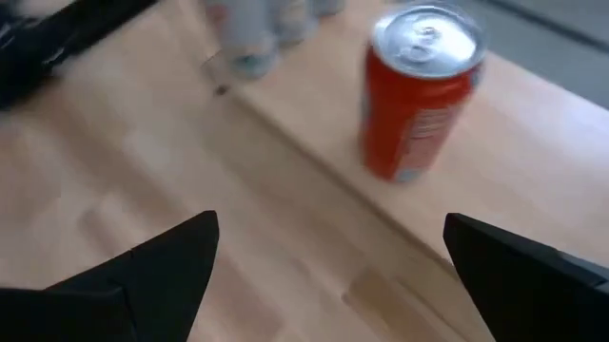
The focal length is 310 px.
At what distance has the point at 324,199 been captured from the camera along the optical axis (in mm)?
302

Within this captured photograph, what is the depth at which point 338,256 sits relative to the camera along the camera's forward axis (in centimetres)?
27.8

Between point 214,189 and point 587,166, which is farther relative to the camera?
point 214,189

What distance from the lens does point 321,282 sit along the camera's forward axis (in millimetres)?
270

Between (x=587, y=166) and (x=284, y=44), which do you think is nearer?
(x=587, y=166)

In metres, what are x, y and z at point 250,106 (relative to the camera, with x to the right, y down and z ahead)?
(-0.060, -0.064, 0.307)

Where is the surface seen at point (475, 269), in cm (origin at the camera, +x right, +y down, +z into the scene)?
(4.8, 2.9, 9.0)

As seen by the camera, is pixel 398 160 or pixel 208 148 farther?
pixel 208 148

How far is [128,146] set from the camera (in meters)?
0.350

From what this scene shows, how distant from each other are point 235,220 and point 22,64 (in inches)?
13.92

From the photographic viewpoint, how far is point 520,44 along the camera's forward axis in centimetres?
138.9

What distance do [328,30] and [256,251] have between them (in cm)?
24.0

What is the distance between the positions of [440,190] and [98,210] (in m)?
0.334

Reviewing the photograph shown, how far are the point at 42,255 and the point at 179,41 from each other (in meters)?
0.295

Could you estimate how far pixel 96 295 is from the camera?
0.053 meters

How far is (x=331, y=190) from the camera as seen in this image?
30.5 centimetres

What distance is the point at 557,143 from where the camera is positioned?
0.254 meters
